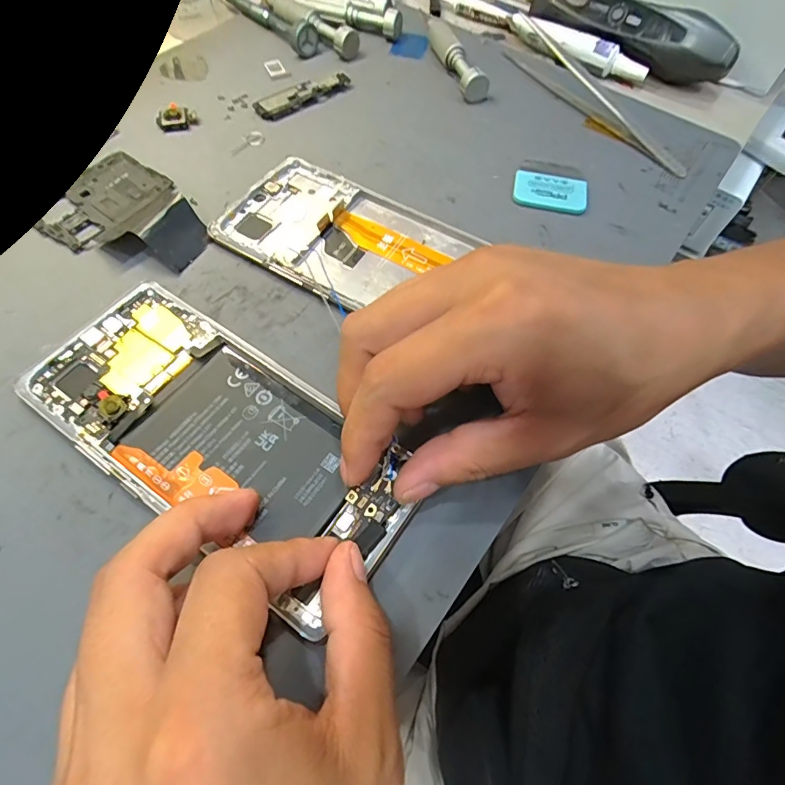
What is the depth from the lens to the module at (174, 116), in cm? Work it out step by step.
Opposite edges: (155, 118), (199, 119)
Real size parallel to the image plane ≈ 2.6 cm
Apparent size = sqrt((199 - 155)^2 + (119 - 118)^2) = 44 px
Focal length ≈ 460 px
Distance from the camera = focal length * real size / apparent size = 460 * 2.6 / 44 = 27.2 cm
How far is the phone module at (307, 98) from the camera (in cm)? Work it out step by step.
Opposite edges: (257, 114), (349, 77)
Real size parallel to the image plane ≈ 6.3 cm
Apparent size = sqrt((349 - 257)^2 + (114 - 77)^2) = 99 px
Distance from the camera = focal length * real size / apparent size = 460 * 6.3 / 99 = 29.3 cm
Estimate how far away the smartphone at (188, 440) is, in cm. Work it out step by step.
Opposite edges: (72, 339), (387, 556)
Real size parallel to the image plane ≈ 15.0 cm
Apparent size = sqrt((387 - 72)^2 + (556 - 339)^2) = 383 px
Distance from the camera = focal length * real size / apparent size = 460 * 15.0 / 383 = 18.0 cm
